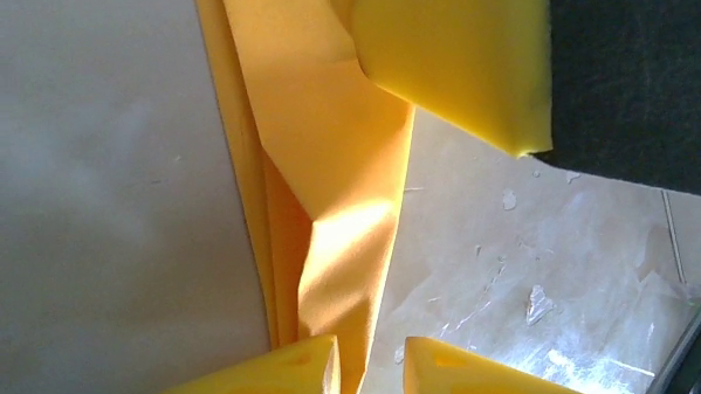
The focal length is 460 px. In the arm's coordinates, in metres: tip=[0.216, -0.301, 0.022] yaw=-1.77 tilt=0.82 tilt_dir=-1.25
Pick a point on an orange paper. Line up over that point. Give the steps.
Orange paper: pixel (318, 137)
Going straight down, the gripper lands at: (354, 350)
Offset right in the picture ≈ -0.009 m
Offset up in the picture ≈ 0.045 m
Picture right, in the arm's axes = (cos(yaw), sin(yaw)) = (cos(-1.77), sin(-1.77)) = (-0.198, -0.980)
Picture up, in the arm's axes = (-sin(yaw), cos(yaw)) = (0.980, -0.198)
Move = offset right * picture right + offset up * picture up = -0.009 * (-0.198, -0.980) + 0.045 * (0.980, -0.198) = (0.046, 0.000) m
Goal = tip + move = (0.216, -0.301) + (0.046, 0.000) = (0.262, -0.301) m
Length of the move = sqrt(0.046^2 + 0.000^2) = 0.046 m
Already lined up (within 0.02 m)? 0.046 >= 0.02, so no
